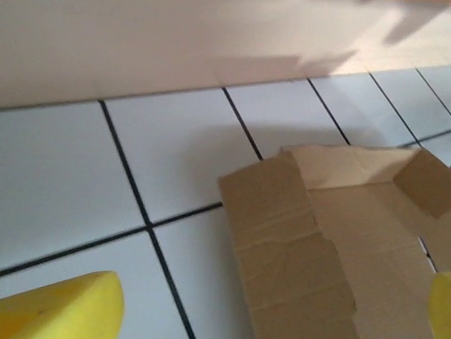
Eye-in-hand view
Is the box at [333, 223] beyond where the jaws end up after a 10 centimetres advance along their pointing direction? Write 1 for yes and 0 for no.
1
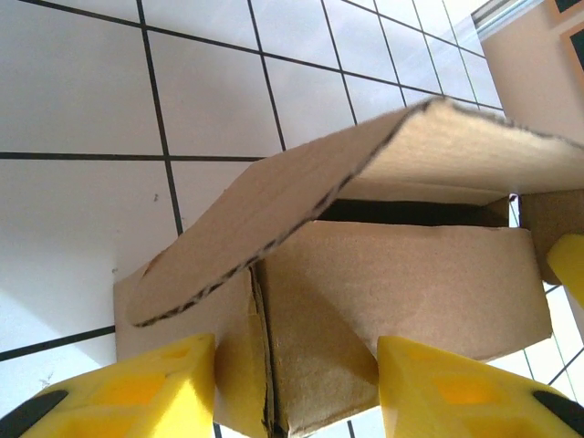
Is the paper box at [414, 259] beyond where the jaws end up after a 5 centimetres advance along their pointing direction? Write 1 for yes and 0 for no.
0
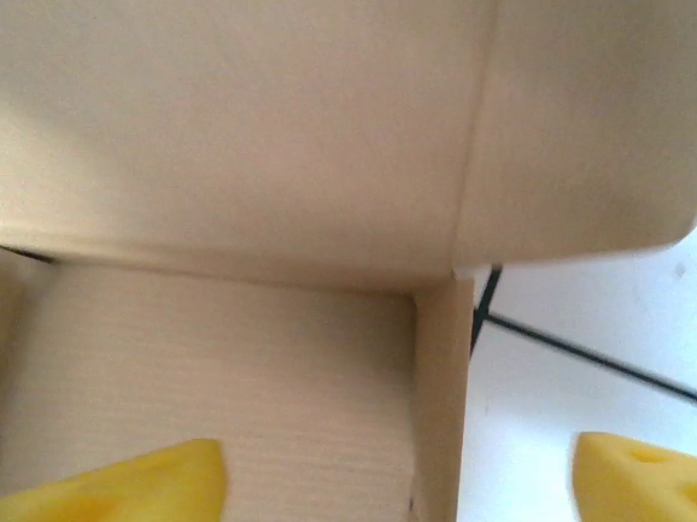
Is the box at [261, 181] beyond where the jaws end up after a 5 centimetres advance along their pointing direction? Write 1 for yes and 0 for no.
0
